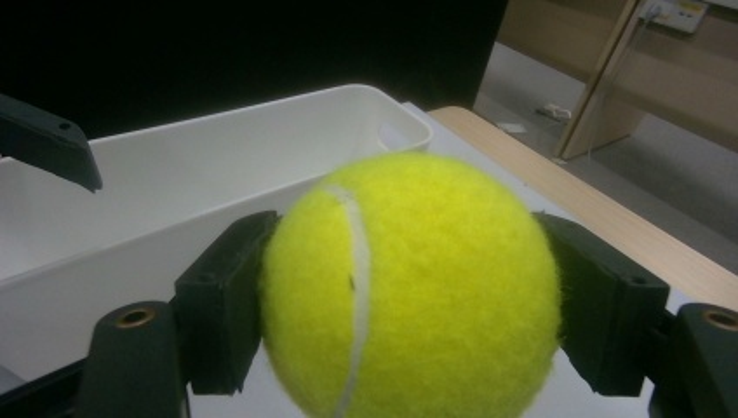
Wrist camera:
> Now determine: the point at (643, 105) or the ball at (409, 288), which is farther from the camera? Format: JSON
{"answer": "point at (643, 105)"}
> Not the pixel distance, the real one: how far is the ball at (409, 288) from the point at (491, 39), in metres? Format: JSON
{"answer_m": 1.37}
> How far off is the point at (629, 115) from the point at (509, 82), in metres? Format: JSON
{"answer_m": 0.73}
